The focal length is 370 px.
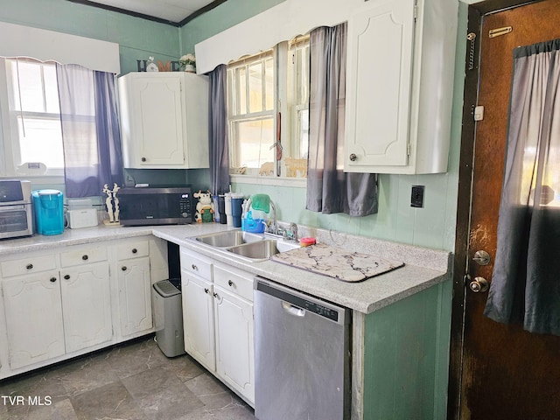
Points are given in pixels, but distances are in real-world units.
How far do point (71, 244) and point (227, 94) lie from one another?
5.45ft

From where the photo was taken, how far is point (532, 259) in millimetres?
1441

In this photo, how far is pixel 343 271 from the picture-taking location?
178cm

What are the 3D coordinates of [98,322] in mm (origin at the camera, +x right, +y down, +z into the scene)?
(-1355, 839, 2750)

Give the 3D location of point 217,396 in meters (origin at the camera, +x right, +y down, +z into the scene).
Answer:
(-0.39, 1.18, 2.33)

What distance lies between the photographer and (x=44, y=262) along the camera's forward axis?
2.49m

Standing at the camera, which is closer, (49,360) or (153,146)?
(49,360)

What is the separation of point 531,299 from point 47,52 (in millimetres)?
3457

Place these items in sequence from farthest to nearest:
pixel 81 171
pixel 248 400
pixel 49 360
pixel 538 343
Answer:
pixel 81 171 → pixel 49 360 → pixel 248 400 → pixel 538 343

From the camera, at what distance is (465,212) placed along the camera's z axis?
5.64ft

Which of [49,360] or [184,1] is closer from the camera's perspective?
[49,360]

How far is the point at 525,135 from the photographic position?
4.77ft

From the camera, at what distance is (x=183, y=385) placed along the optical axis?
96.1 inches

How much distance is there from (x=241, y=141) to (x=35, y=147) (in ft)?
5.36

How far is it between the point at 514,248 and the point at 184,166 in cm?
250

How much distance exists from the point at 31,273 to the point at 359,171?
222 centimetres

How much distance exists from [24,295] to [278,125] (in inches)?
81.2

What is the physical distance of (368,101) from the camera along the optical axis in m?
1.74

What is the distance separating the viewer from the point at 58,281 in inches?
101

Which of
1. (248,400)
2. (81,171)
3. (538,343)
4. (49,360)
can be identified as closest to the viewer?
(538,343)

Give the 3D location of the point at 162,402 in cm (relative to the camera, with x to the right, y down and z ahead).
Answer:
(-73, 119, 228)

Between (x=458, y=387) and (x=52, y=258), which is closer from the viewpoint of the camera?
(x=458, y=387)

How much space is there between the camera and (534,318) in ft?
4.79
